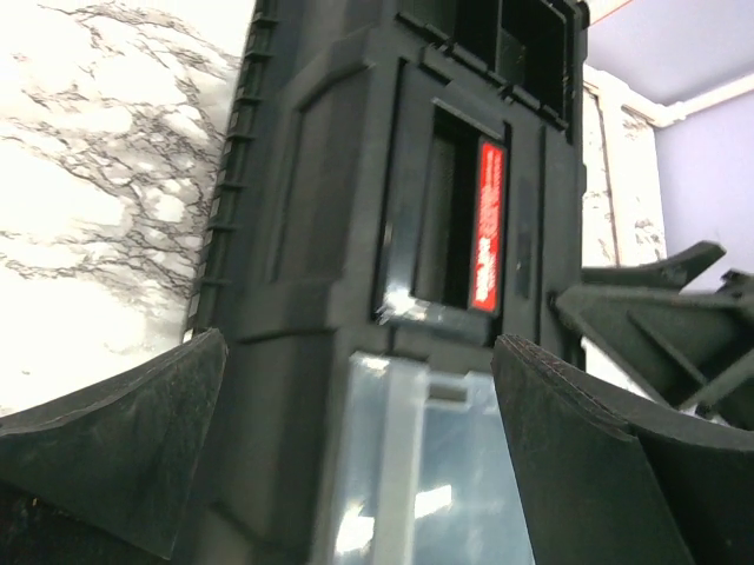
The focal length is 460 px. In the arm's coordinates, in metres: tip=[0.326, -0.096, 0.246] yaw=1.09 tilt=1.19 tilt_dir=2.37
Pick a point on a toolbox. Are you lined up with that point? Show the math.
Toolbox: at (354, 236)
Spot straight below the gripper: (328, 350)
Offset right in the picture ≈ 0.012 m
Offset up in the picture ≈ 0.046 m
Picture right, in the arm's axes = (cos(yaw), sin(yaw)) = (cos(1.09), sin(1.09)) = (0.462, 0.887)
Picture up, in the arm's axes = (-sin(yaw), cos(yaw)) = (-0.887, 0.462)
Move = offset right * picture right + offset up * picture up = 0.012 * (0.462, 0.887) + 0.046 * (-0.887, 0.462) = (-0.035, 0.032) m
Target = tip + move = (0.326, -0.096) + (-0.035, 0.032) = (0.291, -0.064) m
Length of the move = sqrt((-0.035)^2 + 0.032^2) = 0.047 m
Lined up (within 0.02 m)? 0.047 >= 0.02, so no
